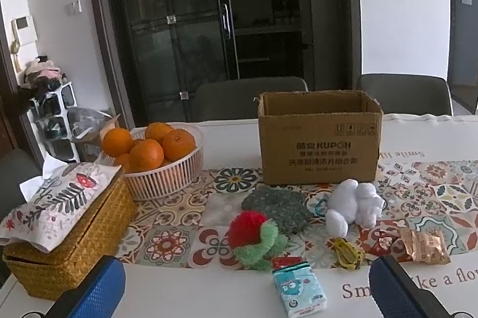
Input: Before I do anything, I need to know how wide the box at (321, 135) is. [millimetres] Digits only.
Output: 230
Input: Estimate the distance between the camera and the box at (321, 135). [millimetres] Digits only.
Output: 536
Input: What distance separates the white ribbed basket from the camera in millimetres? Digits only.
Output: 590
Input: Measure the white ribbed basket at (156, 183) to the box at (321, 135), straight line. [millimetres] Digits only.
Output: 337
